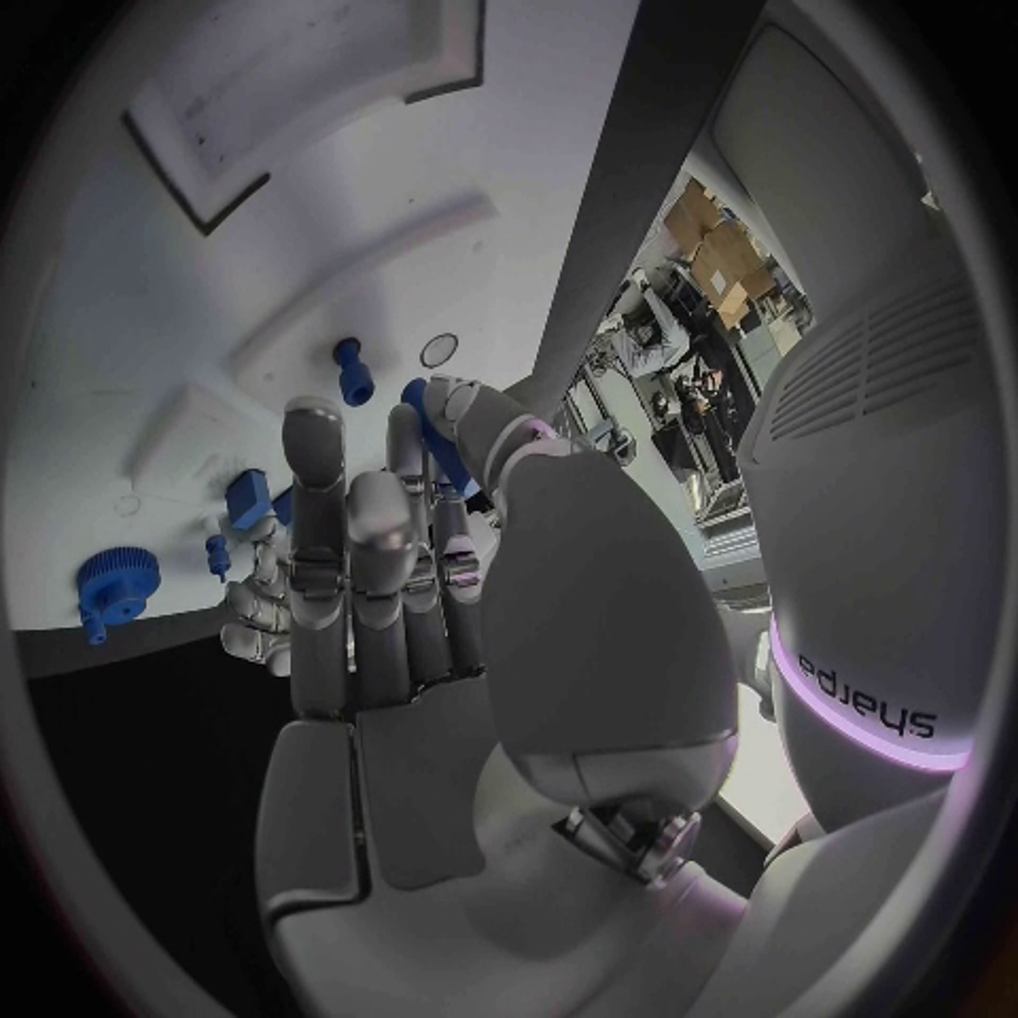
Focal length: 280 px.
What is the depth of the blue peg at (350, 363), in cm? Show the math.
Real size ≈ 2.2 cm
Opposite edges: (345, 340), (361, 404)
Apparent size = √((361 - 345)² + (404 - 340)²) = 66 px
Depth = focal length · real size / apparent size = 280 · 2.2 / 66 = 9.3 cm
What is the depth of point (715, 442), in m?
2.087
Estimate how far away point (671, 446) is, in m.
2.841
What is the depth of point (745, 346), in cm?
181.6
